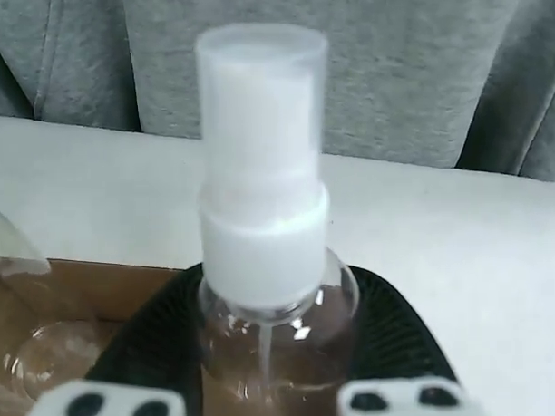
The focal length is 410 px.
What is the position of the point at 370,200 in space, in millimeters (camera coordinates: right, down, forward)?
(55, -4, 242)

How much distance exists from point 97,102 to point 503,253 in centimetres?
25.8

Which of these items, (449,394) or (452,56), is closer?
(449,394)

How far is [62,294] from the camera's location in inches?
6.63

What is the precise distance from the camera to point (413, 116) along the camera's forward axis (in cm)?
20.3

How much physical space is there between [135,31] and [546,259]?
0.244 metres

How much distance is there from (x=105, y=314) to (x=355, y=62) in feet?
0.512

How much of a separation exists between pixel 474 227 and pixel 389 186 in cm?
5.4

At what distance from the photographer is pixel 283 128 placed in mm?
77

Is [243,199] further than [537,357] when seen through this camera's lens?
No

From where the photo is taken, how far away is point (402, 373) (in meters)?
0.081

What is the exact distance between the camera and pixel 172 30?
0.611ft

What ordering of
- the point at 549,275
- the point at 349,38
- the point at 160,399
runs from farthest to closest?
the point at 549,275, the point at 349,38, the point at 160,399

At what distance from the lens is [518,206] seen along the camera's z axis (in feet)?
0.801

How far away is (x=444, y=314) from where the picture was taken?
20.1 cm

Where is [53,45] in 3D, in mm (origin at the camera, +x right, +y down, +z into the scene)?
(-121, -88, 227)

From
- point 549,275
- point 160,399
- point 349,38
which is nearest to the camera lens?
point 160,399

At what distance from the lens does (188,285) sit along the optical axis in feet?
0.363

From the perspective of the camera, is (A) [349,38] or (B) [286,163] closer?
(B) [286,163]

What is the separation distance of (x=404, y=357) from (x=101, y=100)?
242mm

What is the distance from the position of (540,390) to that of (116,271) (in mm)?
190

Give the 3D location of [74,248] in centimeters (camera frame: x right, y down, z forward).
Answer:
(-10.5, 2.1, 21.6)

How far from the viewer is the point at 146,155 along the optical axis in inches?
10.15
